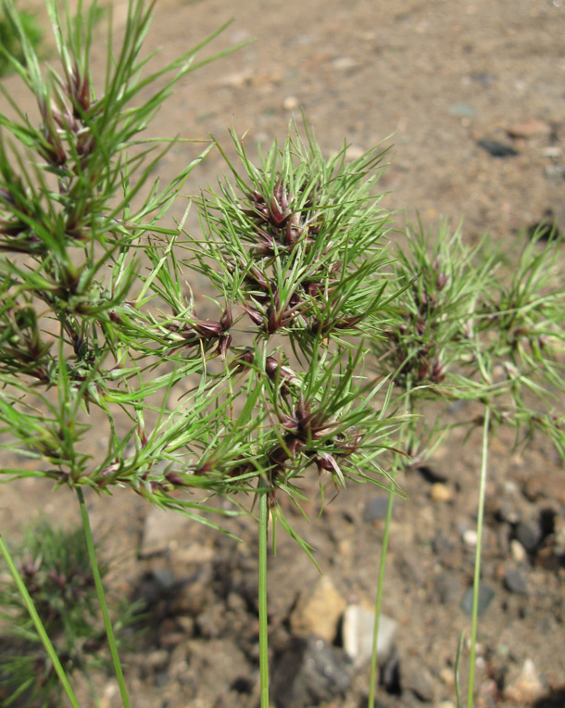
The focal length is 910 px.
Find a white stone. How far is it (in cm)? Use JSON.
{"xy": [365, 634], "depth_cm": 37.7}
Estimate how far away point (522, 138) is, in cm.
59.0
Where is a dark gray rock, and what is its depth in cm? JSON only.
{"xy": [497, 148], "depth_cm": 58.5}
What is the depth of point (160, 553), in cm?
42.1
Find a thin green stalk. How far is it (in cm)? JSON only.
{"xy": [478, 557], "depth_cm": 27.8}
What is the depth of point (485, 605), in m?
0.39
